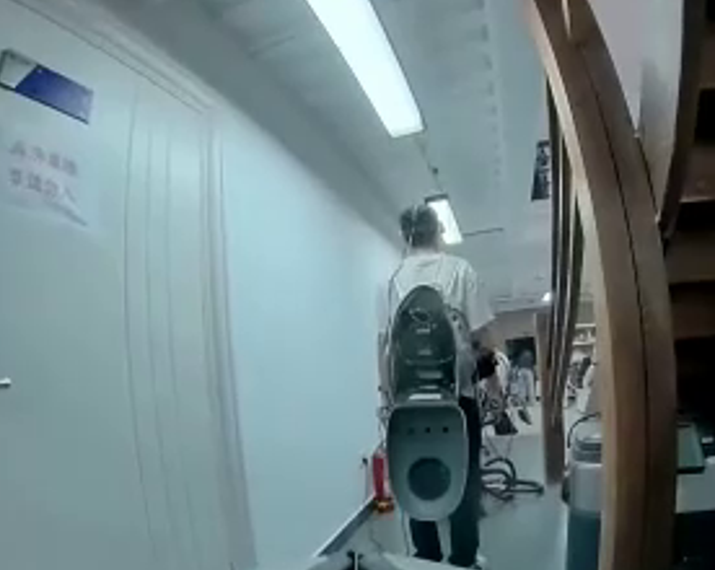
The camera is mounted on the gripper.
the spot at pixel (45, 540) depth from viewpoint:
71 cm.
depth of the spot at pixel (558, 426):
294 cm.
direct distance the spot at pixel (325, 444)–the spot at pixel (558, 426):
204 cm.
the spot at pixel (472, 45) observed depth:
225 cm.
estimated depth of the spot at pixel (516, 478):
281 cm.
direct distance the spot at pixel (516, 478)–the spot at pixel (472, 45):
315 cm.
